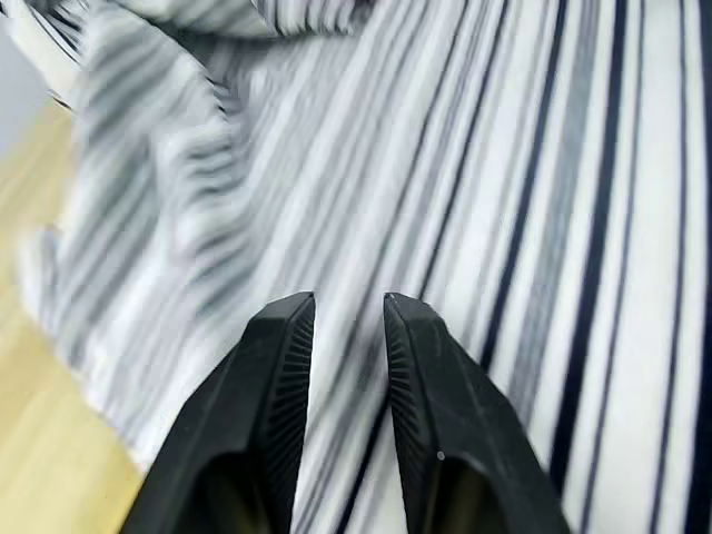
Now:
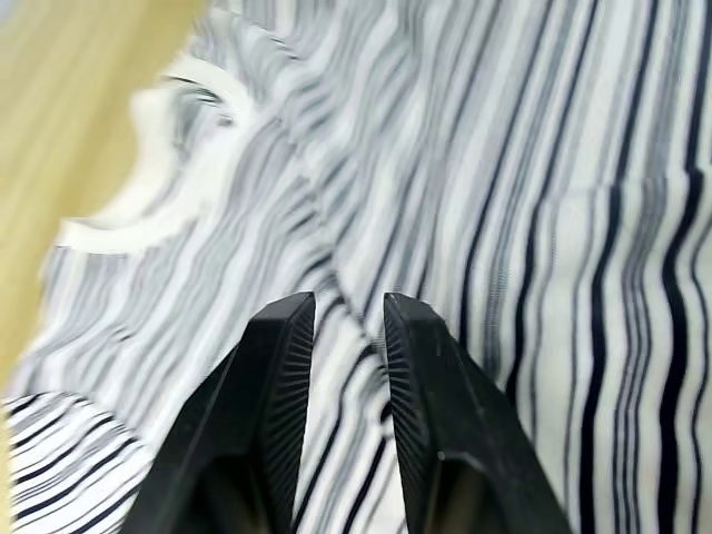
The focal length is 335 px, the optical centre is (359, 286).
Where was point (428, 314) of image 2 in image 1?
on the gripper
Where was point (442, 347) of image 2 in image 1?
on the gripper
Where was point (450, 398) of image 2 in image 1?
on the gripper
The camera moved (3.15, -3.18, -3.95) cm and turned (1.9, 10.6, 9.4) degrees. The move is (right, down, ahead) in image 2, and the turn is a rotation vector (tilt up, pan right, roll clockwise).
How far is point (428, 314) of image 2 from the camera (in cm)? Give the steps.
In image 1: it moves with the camera, so can't triangulate
Estimated depth ≈ 7.8 cm
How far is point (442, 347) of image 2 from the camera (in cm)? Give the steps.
In image 1: it moves with the camera, so can't triangulate
Estimated depth ≈ 6.7 cm
